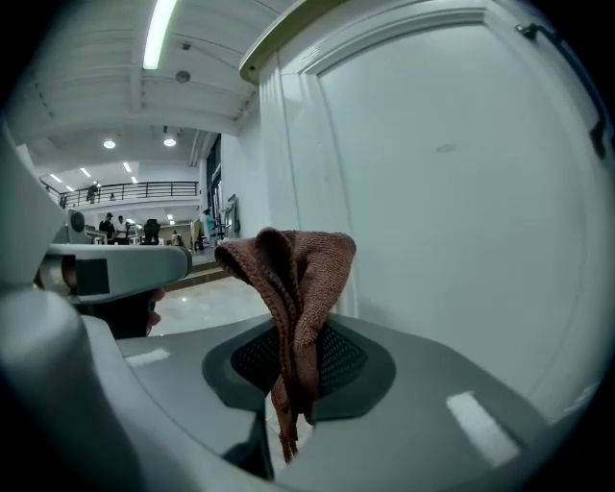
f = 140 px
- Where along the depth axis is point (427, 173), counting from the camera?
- It's roughly 2.8 inches from the lens.
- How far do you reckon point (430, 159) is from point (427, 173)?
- They're about 0.4 inches apart.
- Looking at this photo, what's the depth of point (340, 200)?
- 4.5 inches from the camera.
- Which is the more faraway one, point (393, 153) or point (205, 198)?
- That would be point (205, 198).
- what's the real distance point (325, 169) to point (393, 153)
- Around 2.2 inches, point to point.
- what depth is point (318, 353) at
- It's about 3.3 inches away.
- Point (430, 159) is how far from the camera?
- Looks like 2.7 inches.
